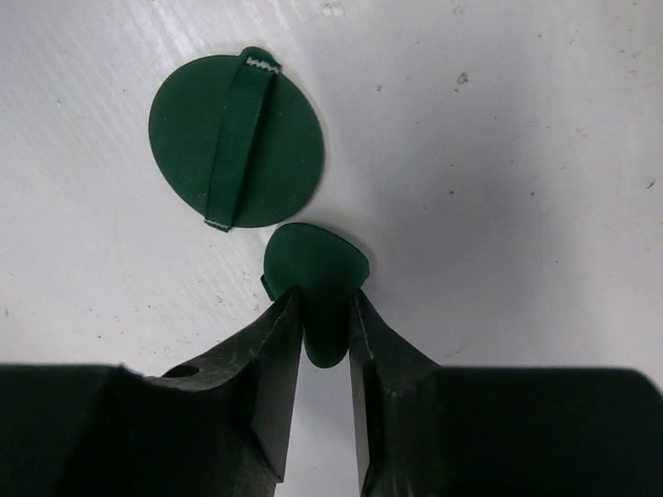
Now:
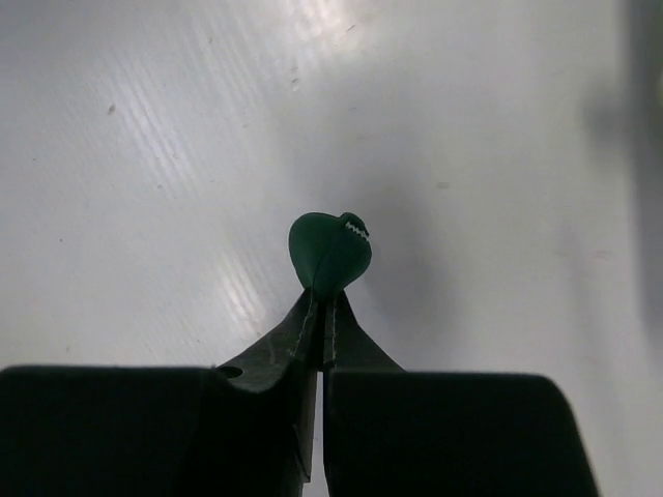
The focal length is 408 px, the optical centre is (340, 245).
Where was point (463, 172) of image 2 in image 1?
[500, 53]
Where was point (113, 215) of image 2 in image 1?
[10, 147]
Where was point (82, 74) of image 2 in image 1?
out of view
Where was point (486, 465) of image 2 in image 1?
on the gripper
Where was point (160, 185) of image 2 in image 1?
[56, 101]
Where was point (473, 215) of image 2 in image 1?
[516, 127]
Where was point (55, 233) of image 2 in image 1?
out of view
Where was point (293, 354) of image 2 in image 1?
on the gripper
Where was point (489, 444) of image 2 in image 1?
on the gripper
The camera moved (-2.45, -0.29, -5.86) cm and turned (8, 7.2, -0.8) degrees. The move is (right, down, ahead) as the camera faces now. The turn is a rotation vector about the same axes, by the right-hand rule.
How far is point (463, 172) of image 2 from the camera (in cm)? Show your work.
In image 1: (500, 53)
Lens distortion: small
Corrected for the turn = (500, 53) rotated by (-8, -7.2, 0.8) degrees = (439, 126)
Disparity in y = 126 − 172 = -46 px
Pixels from centre = 126 − 245 = -119 px
Depth = (focal length × move down − pixels from centre × move ahead) / disparity = (408 × (-0.29) − (-119) × (-5.86)) / (-46) = (-118.32 − 697.34) / (-46) = -815.66 / (-46) = 17.7 cm
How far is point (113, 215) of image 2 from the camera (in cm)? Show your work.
In image 1: (10, 147)
Lens distortion: small
Corrected for the turn = (10, 147) rotated by (-8, -7.2, 0.8) degrees = (-73, 192)
Disparity in x = -73 − 113 = -186 px
Pixels from centre = -73 − 340 = -413 px
Depth = (focal length × move right − pixels from centre × move ahead) / disparity = (408 × (-2.45) − (-413) × (-5.86)) / (-186) = (-999.6 − 2420.18) / (-186) = -3419.78 / (-186) = 18.4 cm
